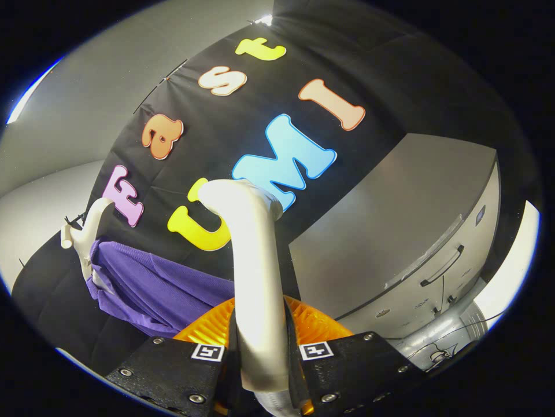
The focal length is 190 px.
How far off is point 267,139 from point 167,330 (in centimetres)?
77.0

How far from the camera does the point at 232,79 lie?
62.4 centimetres

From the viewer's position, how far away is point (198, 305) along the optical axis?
28.5 centimetres

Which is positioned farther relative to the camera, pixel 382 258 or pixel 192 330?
pixel 382 258

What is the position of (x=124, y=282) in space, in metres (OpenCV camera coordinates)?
(-0.311, 0.172, 0.263)

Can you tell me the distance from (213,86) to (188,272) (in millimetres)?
836

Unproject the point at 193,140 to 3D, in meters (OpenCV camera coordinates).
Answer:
(-0.349, -0.336, 0.700)

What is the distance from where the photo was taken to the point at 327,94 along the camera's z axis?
0.632 meters

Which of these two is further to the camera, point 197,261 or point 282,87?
point 197,261

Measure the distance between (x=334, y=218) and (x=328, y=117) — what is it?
475 millimetres

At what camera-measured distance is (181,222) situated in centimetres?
78.3

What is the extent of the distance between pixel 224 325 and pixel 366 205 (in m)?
0.445

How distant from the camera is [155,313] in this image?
0.963ft

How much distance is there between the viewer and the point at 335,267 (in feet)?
1.253

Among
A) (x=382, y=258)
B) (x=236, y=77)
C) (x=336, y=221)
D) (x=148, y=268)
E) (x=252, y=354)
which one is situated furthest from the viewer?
(x=236, y=77)

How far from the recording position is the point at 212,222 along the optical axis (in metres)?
0.782

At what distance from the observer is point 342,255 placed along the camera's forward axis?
39.1 centimetres

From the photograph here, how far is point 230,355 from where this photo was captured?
60 millimetres

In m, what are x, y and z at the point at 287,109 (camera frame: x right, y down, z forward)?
(0.047, -0.453, 0.659)

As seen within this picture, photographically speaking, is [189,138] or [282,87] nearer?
[282,87]

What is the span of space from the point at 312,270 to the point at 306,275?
2.2 cm

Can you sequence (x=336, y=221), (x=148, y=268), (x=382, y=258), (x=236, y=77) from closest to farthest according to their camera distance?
(x=148, y=268) < (x=382, y=258) < (x=336, y=221) < (x=236, y=77)

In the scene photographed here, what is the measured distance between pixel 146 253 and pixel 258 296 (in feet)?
0.931
